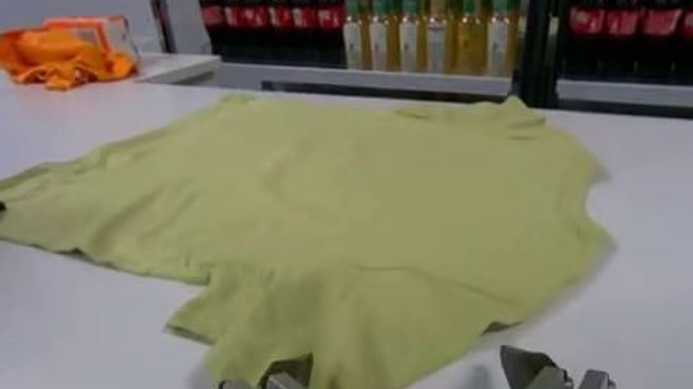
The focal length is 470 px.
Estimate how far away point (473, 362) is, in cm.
25.3
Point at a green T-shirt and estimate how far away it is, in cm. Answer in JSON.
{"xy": [375, 232], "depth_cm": 37.0}
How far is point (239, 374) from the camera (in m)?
0.24
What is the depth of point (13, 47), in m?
0.89
